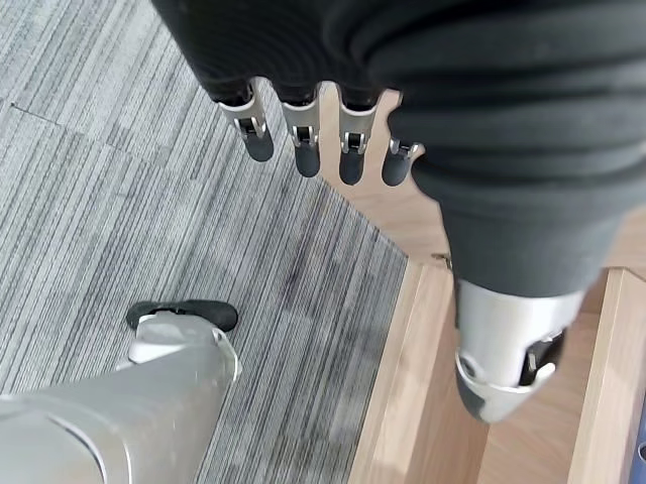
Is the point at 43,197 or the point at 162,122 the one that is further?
the point at 162,122

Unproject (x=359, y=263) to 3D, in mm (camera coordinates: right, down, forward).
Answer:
(72, 9, 755)

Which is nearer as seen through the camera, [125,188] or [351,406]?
[125,188]

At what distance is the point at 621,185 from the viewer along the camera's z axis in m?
0.046

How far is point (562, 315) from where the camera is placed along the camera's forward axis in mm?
62

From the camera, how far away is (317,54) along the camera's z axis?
0.070m

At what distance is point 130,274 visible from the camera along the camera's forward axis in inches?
22.08

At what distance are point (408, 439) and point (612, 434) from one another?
0.425 m

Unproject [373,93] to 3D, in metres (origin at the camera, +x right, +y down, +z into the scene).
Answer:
(0.017, -0.063, 0.120)

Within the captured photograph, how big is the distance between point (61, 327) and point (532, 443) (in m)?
0.968

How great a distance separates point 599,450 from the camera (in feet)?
1.289

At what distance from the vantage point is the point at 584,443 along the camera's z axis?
398mm

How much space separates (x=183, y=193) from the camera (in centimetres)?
59.6

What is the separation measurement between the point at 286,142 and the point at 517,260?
26.92 inches

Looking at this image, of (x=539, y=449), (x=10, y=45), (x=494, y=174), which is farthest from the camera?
(x=539, y=449)

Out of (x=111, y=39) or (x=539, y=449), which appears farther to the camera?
(x=539, y=449)

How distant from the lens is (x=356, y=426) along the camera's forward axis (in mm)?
755

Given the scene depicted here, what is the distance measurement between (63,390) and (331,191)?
626 mm

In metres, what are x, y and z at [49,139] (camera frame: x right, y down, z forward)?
(-0.458, -0.197, 0.515)

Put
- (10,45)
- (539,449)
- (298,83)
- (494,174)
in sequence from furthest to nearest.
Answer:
(539,449) > (10,45) > (298,83) > (494,174)

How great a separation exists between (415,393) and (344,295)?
0.286 meters

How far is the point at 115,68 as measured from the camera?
55.4cm

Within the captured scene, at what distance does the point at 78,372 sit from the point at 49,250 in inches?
8.17
